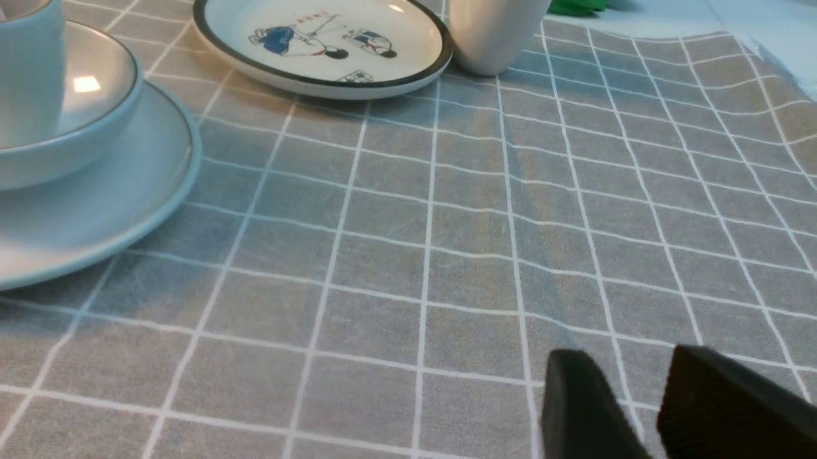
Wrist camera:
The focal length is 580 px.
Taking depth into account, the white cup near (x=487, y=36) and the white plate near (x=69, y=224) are 309 millimeters apart.
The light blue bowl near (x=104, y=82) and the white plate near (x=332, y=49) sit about 189 millimeters from each other.
